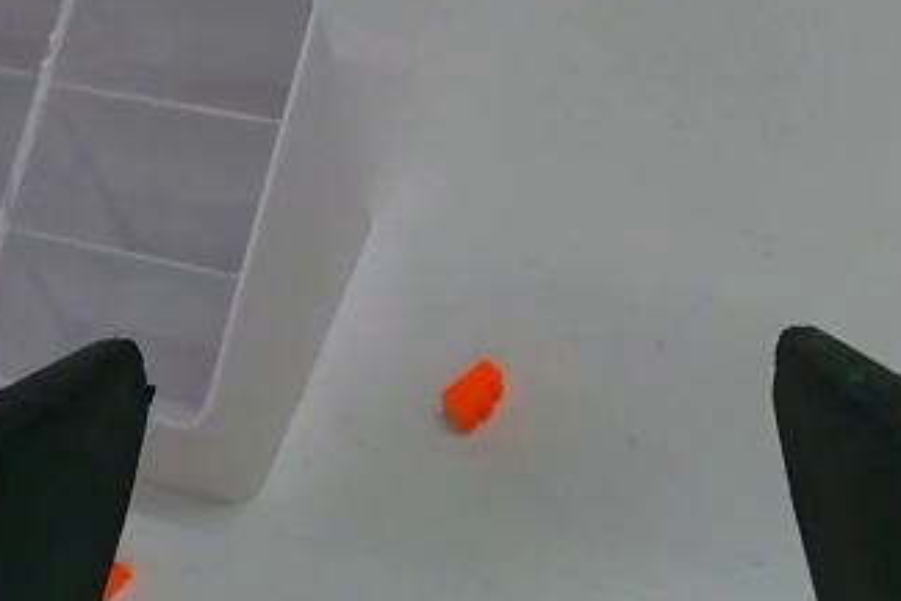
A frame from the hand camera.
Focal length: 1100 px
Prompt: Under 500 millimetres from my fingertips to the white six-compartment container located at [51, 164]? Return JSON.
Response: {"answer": true}

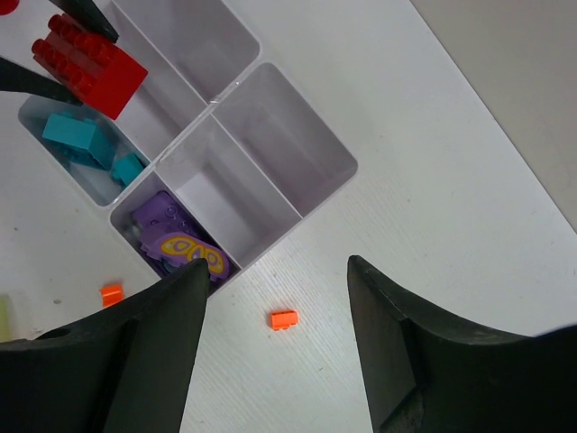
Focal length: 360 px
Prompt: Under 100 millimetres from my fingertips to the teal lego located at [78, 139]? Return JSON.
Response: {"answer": false}

